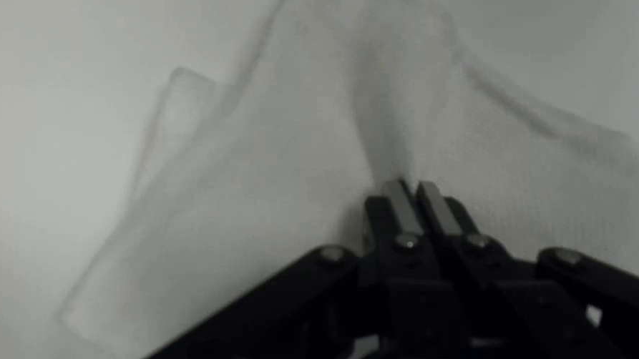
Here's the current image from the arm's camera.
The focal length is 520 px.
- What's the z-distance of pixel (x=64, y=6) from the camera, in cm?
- 19.4 cm
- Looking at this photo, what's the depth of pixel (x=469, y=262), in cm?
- 12.3 cm
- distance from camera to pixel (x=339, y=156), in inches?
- 6.9 in
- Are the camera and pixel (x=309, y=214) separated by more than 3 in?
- yes
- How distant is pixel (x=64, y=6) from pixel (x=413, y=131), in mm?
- 137 mm
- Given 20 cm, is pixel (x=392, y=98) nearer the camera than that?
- yes
